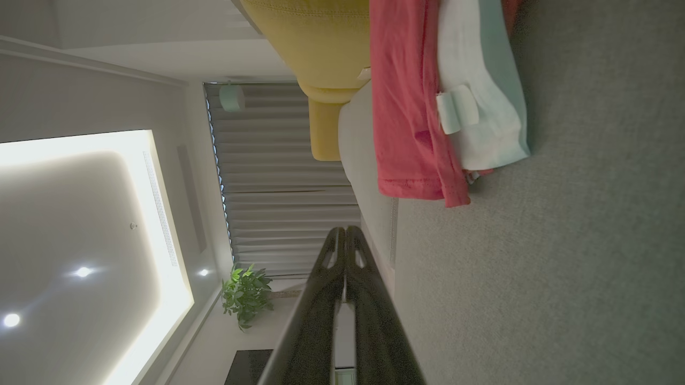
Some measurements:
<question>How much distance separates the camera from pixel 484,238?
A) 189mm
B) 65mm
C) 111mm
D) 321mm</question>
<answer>A)</answer>
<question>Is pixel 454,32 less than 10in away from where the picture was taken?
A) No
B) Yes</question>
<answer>B)</answer>
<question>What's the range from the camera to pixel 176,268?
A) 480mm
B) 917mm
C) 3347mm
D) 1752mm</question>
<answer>C)</answer>
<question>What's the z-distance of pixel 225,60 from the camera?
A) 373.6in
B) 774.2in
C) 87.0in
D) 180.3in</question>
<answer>C)</answer>
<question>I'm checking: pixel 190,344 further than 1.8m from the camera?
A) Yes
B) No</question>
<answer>A)</answer>
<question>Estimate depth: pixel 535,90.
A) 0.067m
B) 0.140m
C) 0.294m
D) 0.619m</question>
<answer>B)</answer>
